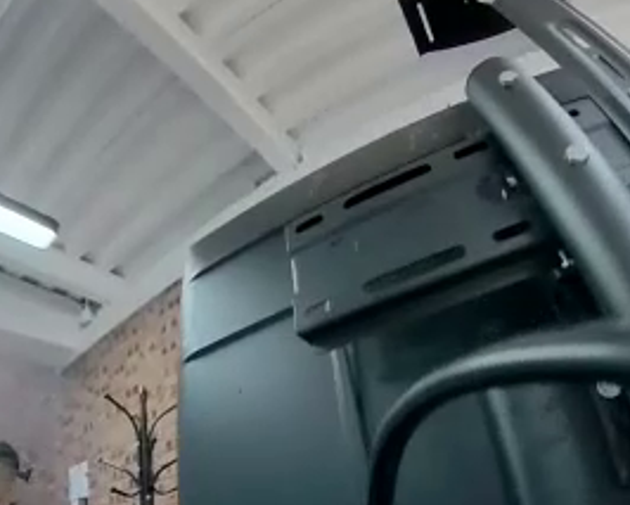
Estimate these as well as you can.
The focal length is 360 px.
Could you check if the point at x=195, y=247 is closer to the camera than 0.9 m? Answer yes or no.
Yes

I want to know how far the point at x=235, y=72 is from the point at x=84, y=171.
Approx. 0.88 m

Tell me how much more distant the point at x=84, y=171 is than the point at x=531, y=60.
Approx. 0.40 m

